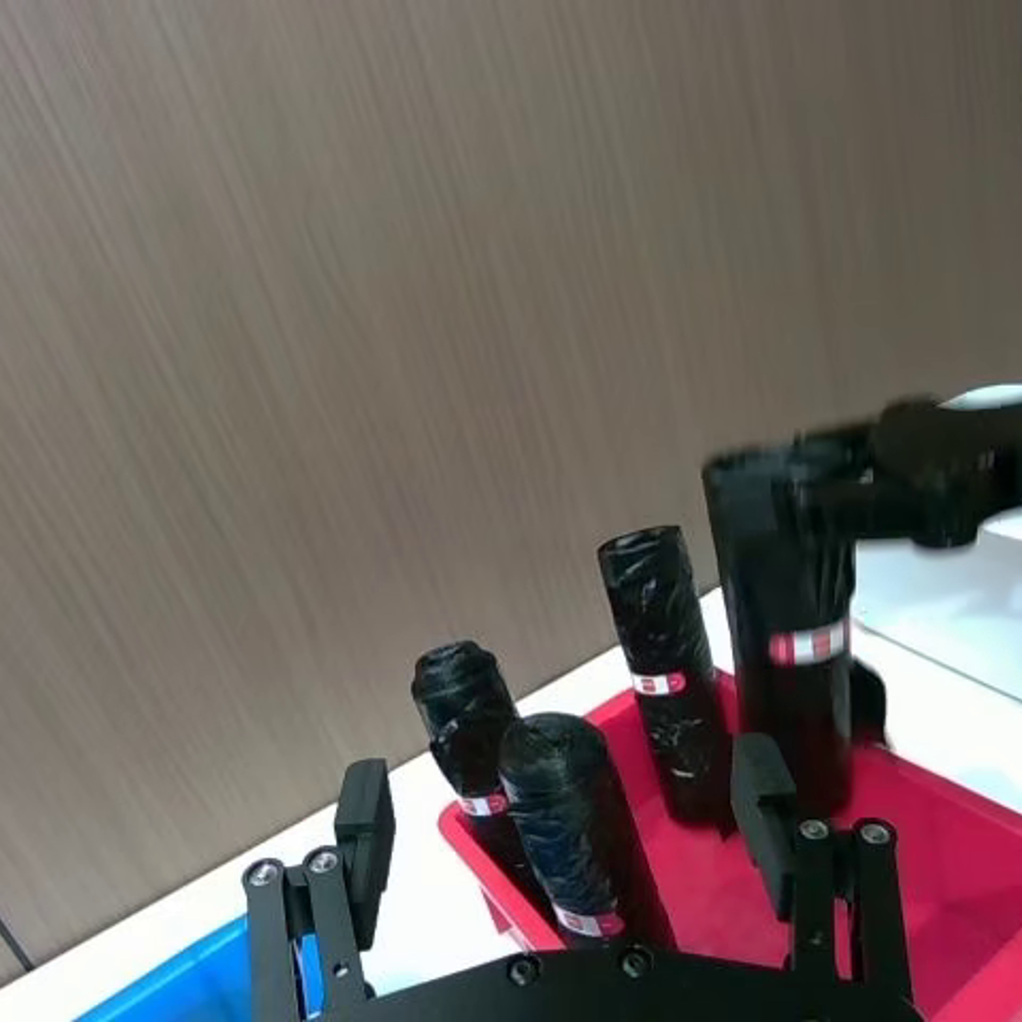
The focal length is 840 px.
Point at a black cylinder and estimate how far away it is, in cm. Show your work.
Pixel: (569, 808)
Edge pixels: (528, 857), (633, 820)
Apparent size = √((633 - 528)² + (857 - 820)²) = 111 px
Actual size ≈ 4.1 cm
Depth = focal length × actual size / apparent size = 840 × 4.1 / 111 = 31.0 cm
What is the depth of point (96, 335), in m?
0.470
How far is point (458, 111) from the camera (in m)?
0.538
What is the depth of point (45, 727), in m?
0.493
